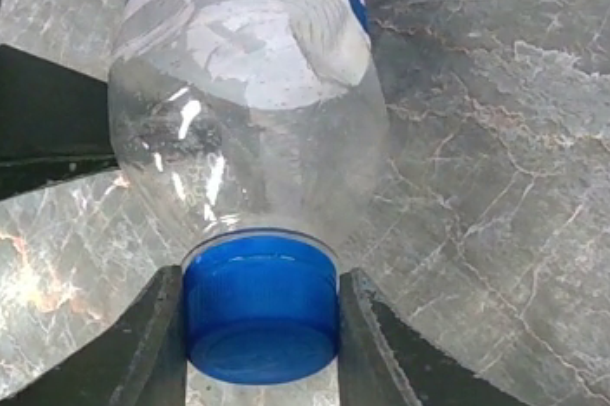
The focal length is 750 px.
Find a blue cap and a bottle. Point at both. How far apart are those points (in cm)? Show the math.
Blue cap: at (264, 276), depth: about 13.2 cm
Bottle: at (248, 120), depth: about 15.0 cm
Difference in the image plane: about 3.0 cm
Depth difference = 15.0 - 13.2 = 1.8 cm
Total distance = sqrt(difference in the image plane^2 + depth difference^2) = sqrt(3.0^2 + 1.8^2) = 3.5 cm
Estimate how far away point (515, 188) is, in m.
0.21
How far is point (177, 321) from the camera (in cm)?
12.0
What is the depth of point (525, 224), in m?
0.20
